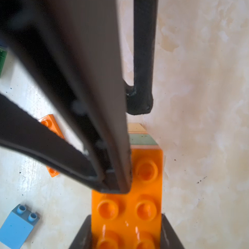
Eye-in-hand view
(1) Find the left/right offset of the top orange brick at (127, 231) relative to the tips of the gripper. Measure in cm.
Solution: Right 0.1 centimeters.
